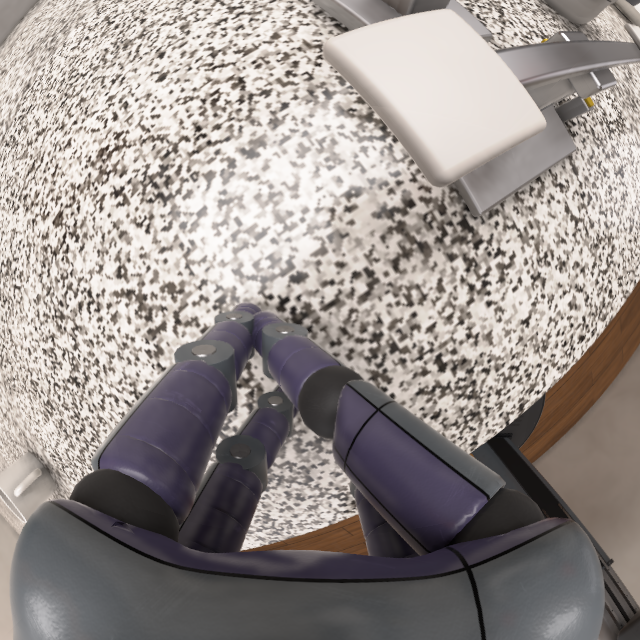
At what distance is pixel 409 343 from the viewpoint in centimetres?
18.3

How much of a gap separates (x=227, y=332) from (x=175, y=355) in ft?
0.088

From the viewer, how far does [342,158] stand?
155 mm

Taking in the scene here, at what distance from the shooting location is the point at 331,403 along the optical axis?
0.238 ft

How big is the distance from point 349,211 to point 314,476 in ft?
0.684

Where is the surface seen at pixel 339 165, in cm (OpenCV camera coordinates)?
(1.2, -9.8, 15.6)

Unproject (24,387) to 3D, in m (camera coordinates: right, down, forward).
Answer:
(-0.380, 0.087, 0.198)

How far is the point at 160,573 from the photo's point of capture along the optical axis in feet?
0.063

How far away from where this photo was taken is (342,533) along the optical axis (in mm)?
1427

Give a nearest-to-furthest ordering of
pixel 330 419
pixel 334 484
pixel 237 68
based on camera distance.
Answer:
1. pixel 330 419
2. pixel 237 68
3. pixel 334 484

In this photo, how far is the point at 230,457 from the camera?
0.096 metres

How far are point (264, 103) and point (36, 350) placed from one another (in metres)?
0.331

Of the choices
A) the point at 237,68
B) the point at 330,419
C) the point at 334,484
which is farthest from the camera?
the point at 334,484

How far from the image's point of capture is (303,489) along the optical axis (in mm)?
214

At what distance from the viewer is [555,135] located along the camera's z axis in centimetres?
13.1

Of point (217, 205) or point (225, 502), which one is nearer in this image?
point (225, 502)

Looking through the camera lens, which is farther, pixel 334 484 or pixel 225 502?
pixel 334 484

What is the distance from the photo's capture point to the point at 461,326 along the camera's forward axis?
0.180m

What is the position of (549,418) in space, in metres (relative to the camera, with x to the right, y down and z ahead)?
(1.469, 0.630, 1.251)

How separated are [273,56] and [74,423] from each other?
15.63 inches

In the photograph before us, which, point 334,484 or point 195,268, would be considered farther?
point 334,484

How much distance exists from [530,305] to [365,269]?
0.142 meters

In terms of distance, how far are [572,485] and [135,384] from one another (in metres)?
2.128
